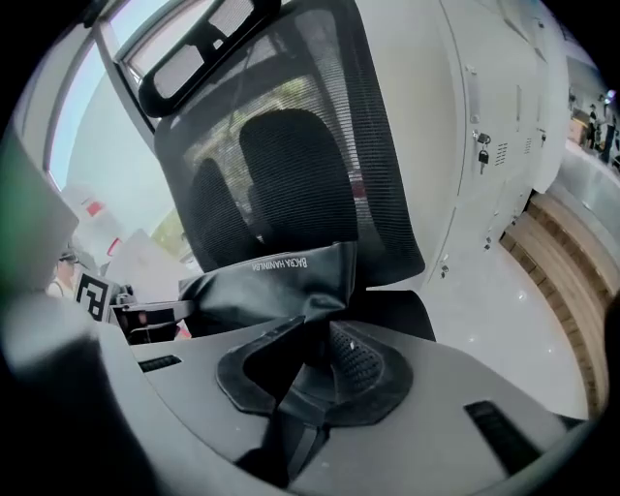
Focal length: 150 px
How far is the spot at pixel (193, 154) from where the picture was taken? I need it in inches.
Roughly 8.0 in.
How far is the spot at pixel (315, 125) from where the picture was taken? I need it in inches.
Roughly 5.7 in.
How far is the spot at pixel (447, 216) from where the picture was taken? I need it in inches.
Roughly 13.2 in.
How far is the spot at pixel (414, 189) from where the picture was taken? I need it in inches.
Roughly 14.6 in.
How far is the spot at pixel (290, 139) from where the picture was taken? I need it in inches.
Roughly 6.3 in.
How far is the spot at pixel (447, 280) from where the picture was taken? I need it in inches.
Roughly 18.5 in.
